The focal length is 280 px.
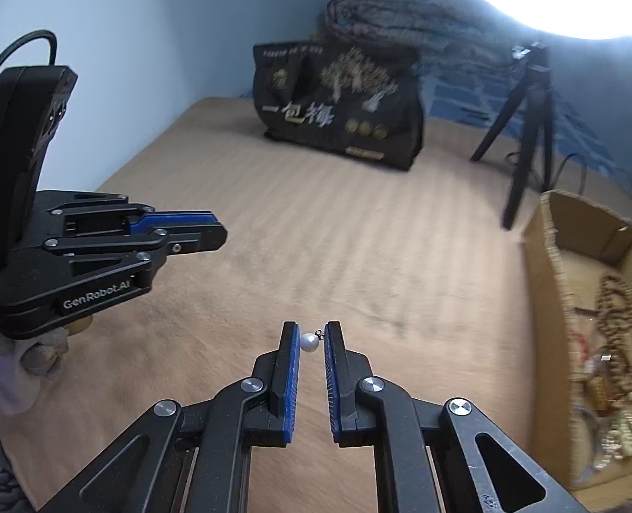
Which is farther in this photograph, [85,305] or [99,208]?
[99,208]

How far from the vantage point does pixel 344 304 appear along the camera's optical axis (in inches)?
8.36

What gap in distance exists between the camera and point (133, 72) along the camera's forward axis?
36.0 centimetres

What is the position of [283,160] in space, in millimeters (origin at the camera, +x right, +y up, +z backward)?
(-42, 124, -352)

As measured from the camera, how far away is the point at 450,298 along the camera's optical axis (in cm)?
20.5

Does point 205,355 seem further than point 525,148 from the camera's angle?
No

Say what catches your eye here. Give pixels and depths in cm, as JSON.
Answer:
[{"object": "cardboard box", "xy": [543, 282], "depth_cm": 16.4}]

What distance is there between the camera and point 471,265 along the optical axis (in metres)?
0.223

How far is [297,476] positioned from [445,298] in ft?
0.549

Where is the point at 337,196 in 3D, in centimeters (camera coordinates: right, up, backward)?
(2.3, 6.4, -29.5)

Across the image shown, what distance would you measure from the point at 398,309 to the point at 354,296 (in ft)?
0.115

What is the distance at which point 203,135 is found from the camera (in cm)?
43.7

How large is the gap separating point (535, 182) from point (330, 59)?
1.028 ft

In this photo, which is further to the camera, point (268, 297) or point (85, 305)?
point (268, 297)

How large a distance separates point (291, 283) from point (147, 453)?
0.617 feet

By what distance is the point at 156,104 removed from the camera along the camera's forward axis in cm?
44.1

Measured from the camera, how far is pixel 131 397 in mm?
170

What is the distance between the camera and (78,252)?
0.093 metres
